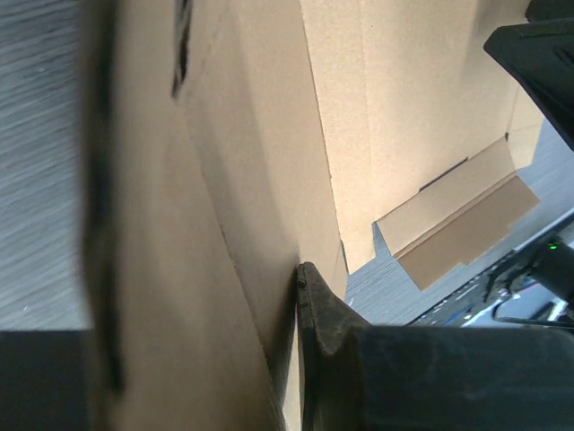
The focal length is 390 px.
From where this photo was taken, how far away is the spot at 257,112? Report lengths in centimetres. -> 17.2 centimetres
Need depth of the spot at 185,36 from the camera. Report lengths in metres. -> 0.133 metres
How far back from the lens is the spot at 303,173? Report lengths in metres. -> 0.211 metres
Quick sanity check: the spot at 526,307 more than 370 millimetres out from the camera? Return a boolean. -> true
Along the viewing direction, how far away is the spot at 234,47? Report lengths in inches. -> 5.8 inches
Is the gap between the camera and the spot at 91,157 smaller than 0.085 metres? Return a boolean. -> false
